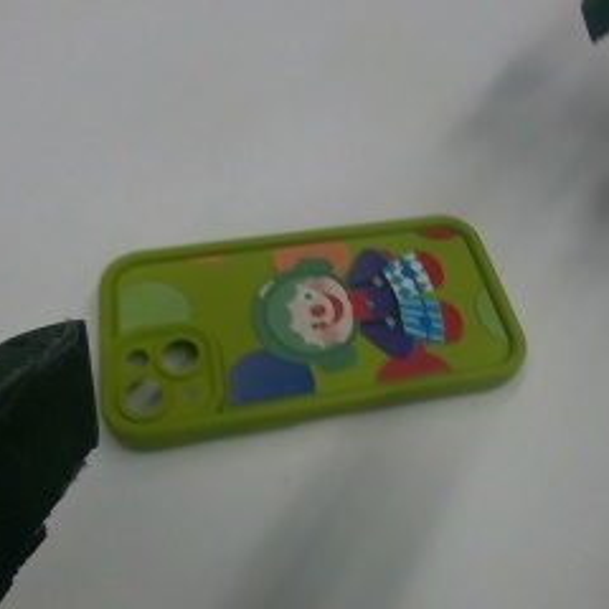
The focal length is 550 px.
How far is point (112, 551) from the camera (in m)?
0.167
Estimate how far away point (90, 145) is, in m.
0.257
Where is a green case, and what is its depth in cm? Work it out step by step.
Pixel: (275, 331)
Edges: (103, 359), (497, 285)
Size in the image = sqrt((497 - 103)^2 + (359 - 285)^2) = 401 px
Real size ≈ 14.7 cm
Depth = focal length * real size / size in the image = 550 * 14.7 / 401 = 20.2 cm
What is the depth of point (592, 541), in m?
0.178
